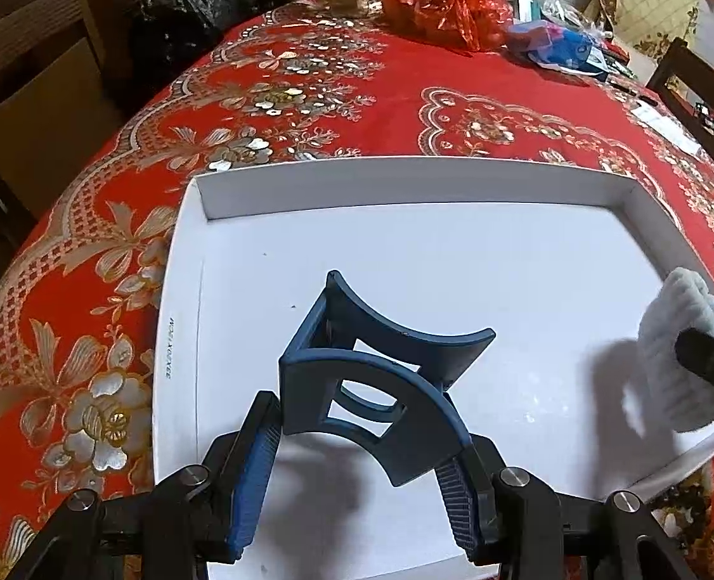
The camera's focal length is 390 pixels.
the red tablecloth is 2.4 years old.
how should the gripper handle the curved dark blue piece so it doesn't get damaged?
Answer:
hold it gently but firmly by its solid parts, without squeezing hard enough to bend it.
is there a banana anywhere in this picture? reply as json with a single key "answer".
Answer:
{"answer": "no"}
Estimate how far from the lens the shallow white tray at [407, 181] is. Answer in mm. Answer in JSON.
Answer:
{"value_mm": 239}
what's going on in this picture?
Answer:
a black gripper holds a curved dark blue piece with openings over a shallow white box lid on a table with a red floral tablecloth, with a fuzzy grey thing at the right edge.
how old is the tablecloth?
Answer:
2.4 years old
